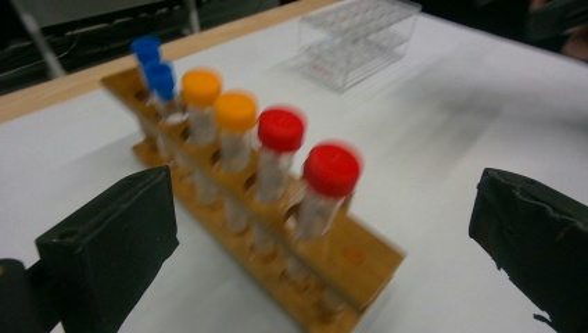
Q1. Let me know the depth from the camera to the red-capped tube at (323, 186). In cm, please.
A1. The range from the camera to the red-capped tube at (323, 186) is 11.3 cm.

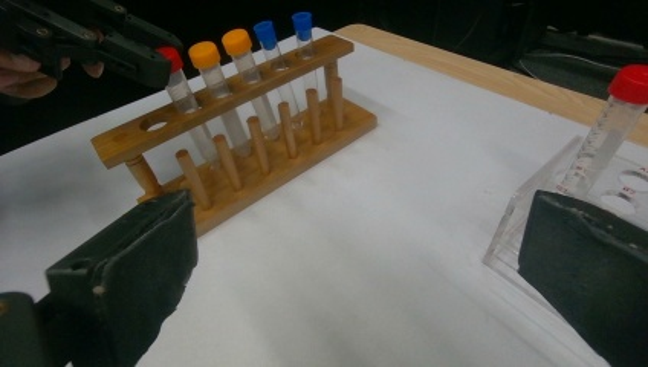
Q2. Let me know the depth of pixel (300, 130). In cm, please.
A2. The range from the camera to pixel (300, 130) is 34.4 cm.

